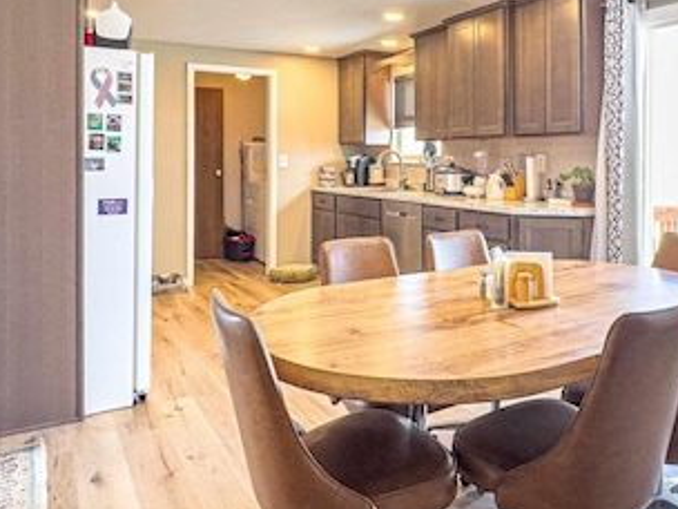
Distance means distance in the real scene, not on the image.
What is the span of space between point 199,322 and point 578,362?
377 centimetres

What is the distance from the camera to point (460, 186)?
5.07 metres

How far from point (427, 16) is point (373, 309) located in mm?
3467

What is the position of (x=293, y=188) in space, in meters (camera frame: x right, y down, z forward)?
(-0.44, -0.73, 6.64)

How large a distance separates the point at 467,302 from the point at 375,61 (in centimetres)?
457

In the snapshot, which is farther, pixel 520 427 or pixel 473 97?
pixel 473 97

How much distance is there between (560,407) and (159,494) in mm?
1480

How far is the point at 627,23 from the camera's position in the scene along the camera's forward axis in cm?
333

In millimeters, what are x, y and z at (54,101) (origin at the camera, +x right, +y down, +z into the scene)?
(-1236, -695, 2888)

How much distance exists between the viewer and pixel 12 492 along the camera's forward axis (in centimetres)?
250

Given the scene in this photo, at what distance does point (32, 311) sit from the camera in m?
2.98

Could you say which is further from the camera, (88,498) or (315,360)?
(88,498)

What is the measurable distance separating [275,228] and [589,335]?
5.19 m

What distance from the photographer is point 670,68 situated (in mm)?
3591

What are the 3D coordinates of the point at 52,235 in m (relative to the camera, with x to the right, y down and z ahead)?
(-1.25, -0.11, 2.97)

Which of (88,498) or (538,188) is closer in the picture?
(88,498)

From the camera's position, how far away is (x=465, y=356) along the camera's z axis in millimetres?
1443

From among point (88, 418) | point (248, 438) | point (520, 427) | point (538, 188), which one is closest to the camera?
point (248, 438)

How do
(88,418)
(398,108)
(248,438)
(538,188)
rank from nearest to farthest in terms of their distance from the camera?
(248,438) → (88,418) → (538,188) → (398,108)

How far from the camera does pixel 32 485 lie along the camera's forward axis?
254cm

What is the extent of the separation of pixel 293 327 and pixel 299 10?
11.4ft

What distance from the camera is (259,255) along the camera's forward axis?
7226 mm

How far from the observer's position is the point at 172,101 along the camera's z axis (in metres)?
5.95
